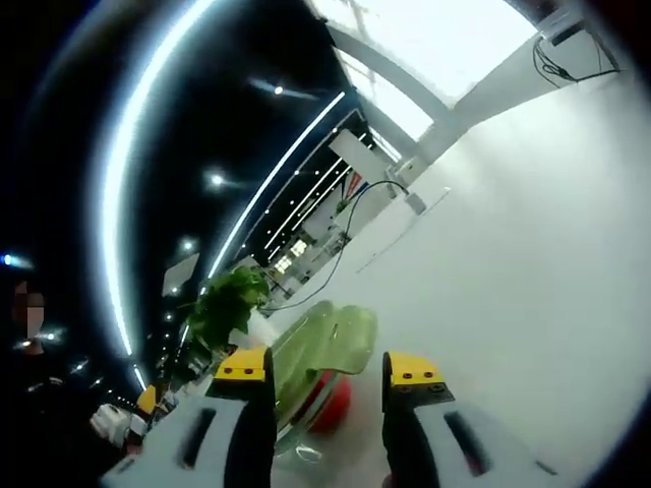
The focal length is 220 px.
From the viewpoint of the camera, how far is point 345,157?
15.989 ft

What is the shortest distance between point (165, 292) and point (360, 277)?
447.3 cm

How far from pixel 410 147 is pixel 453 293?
4.666 metres

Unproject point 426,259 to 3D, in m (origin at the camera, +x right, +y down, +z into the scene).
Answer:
(0.126, 0.012, 0.287)

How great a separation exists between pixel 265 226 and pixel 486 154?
5.536 m

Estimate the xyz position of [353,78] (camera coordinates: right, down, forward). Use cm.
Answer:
(28.1, -298.0, 284.7)

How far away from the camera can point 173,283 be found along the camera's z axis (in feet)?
10.911

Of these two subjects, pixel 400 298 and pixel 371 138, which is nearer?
pixel 400 298

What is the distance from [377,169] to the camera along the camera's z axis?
4705 millimetres

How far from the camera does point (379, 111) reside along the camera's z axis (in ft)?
11.461

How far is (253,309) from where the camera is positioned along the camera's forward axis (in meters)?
0.655

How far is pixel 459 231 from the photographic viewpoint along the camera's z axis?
264 millimetres

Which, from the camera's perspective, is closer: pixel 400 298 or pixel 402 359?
pixel 402 359

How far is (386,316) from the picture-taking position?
0.256 metres

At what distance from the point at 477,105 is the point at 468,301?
1773 mm

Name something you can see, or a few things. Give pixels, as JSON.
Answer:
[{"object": "red tomato", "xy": [334, 404]}, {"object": "green lid", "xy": [320, 356]}, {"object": "clear container", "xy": [305, 422]}, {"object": "white tabletop", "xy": [529, 264]}]

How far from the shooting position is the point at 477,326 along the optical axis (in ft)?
0.415

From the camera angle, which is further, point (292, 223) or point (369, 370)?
point (292, 223)
